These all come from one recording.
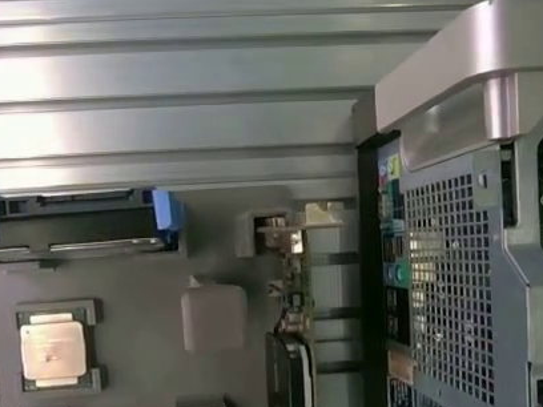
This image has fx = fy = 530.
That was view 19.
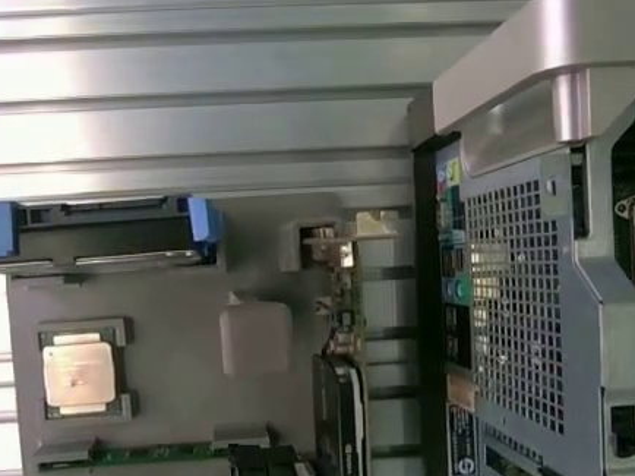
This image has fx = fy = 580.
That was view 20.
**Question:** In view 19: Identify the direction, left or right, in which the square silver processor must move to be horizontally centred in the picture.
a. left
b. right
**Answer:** b.

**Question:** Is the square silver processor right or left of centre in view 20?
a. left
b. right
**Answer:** a.

